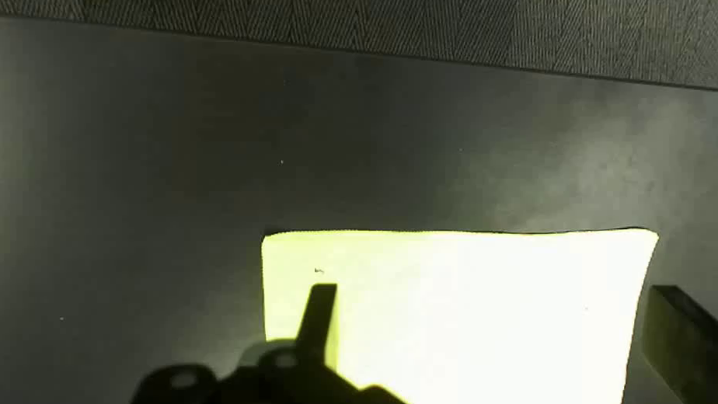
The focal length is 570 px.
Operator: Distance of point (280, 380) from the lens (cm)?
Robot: around 10.8 centimeters
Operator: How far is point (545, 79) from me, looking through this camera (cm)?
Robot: around 45.7 centimeters
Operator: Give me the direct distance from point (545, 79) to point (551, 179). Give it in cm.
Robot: around 8.5 centimeters
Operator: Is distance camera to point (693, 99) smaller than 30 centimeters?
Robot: no
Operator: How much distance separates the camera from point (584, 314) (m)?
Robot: around 0.537 meters
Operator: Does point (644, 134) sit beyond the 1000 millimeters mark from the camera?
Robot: no
